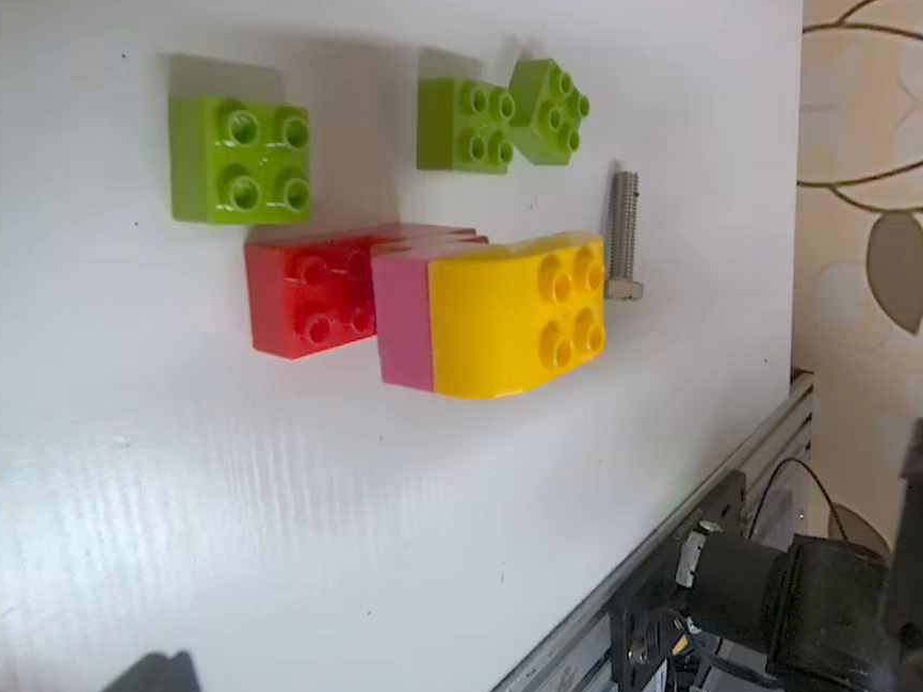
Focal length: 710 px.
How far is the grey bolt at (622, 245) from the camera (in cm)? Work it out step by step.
True span ≈ 6.7 cm
Edges: (620, 167), (624, 300)
Span in pixels = sqrt((624 - 620)^2 + (300 - 167)^2) = 133 px
Distance from the camera = focal length * true span / span in pixels = 710 * 6.7 / 133 = 35.8 cm
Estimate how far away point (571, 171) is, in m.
0.35
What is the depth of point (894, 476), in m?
0.72
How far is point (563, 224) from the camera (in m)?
0.35
